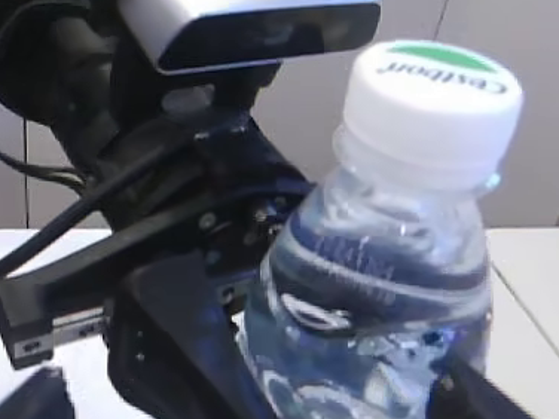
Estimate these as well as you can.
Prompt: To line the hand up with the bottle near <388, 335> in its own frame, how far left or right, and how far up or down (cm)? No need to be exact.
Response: right 4; down 3

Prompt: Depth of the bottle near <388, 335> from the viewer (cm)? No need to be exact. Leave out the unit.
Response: 19

